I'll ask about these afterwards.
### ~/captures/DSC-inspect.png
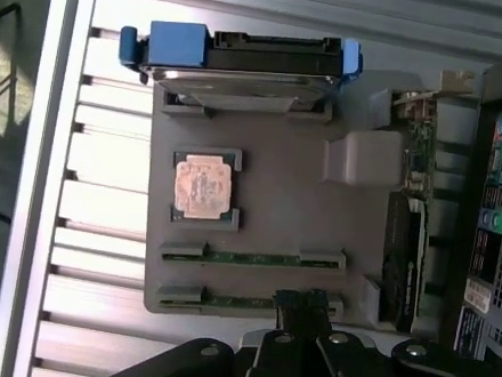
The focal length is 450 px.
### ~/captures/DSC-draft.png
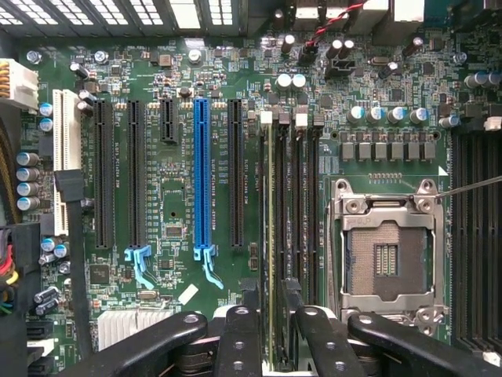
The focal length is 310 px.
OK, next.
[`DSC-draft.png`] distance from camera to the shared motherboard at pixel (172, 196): 19.9 centimetres
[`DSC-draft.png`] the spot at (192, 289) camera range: 19.9 centimetres
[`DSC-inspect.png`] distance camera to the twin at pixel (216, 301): 36.6 centimetres
